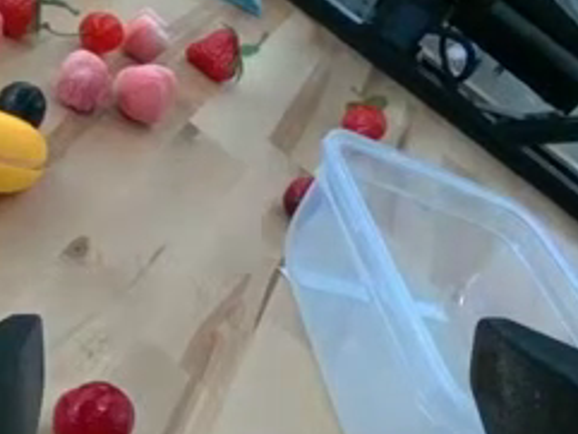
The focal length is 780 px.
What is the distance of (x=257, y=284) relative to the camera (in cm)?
44.7

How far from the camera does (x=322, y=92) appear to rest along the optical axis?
726 millimetres

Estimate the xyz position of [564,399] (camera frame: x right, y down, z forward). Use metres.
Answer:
(0.030, 0.020, 0.089)

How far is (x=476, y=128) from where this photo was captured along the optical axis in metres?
1.06

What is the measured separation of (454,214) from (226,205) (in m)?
0.14

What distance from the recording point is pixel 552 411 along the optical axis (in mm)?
91

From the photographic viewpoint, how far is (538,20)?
2.483 feet

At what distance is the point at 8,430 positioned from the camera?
87 millimetres

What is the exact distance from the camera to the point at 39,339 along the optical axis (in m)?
0.10

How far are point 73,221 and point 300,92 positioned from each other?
0.34 metres

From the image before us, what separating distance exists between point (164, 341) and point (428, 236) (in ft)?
0.59

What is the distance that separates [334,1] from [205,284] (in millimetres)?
677

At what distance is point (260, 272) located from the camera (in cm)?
45.6

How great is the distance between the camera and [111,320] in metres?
0.36

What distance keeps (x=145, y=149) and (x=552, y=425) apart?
0.40 metres

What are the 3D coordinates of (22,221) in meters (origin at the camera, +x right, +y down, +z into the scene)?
(-0.129, 0.002, 0.362)

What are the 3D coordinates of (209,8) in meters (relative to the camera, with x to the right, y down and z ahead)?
(-0.080, -0.205, 0.758)
